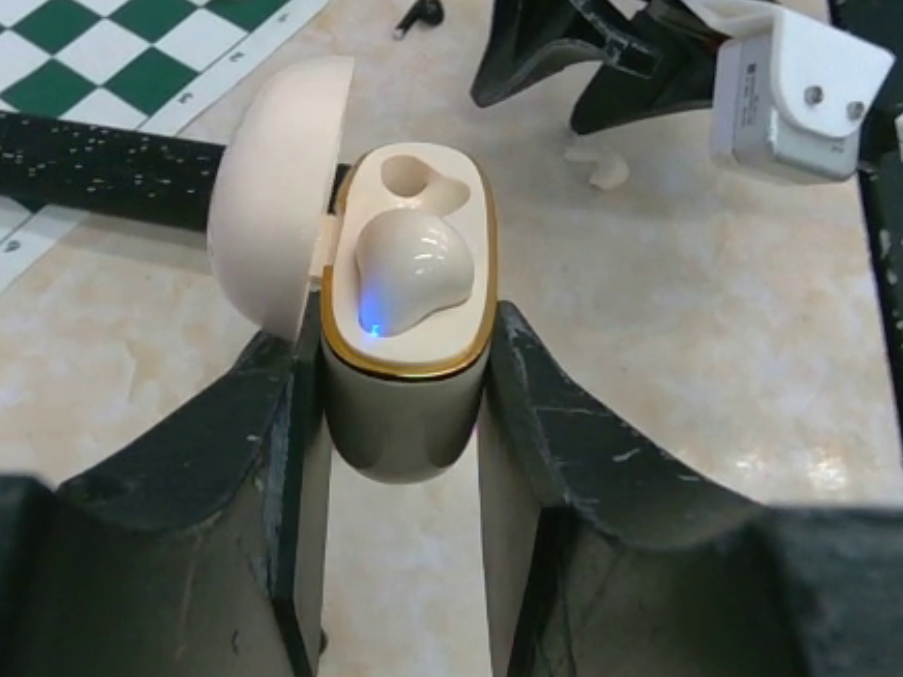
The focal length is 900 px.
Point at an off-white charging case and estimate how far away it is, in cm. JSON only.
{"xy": [402, 386], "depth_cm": 10.6}
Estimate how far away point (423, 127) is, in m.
0.445
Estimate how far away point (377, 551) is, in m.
0.327
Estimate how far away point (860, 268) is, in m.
0.393
